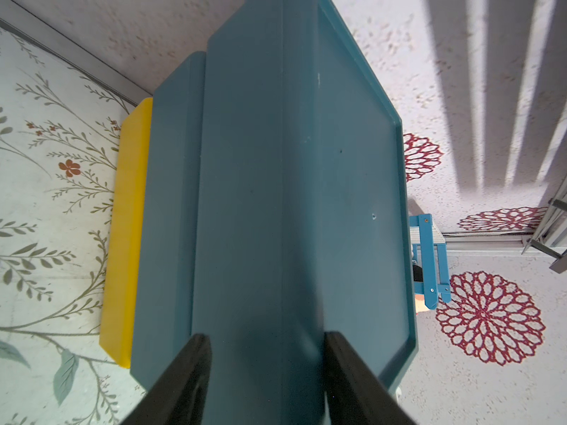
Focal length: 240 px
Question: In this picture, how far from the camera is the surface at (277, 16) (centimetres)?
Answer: 10.6cm.

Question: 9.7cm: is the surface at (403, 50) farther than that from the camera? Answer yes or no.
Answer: Yes.

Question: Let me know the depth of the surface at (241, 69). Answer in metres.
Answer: 0.118m.

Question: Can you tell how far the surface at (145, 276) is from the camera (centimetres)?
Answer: 15.6cm.

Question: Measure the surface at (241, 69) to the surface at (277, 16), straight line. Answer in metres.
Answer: 0.027m.

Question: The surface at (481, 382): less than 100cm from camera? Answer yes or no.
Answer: Yes.

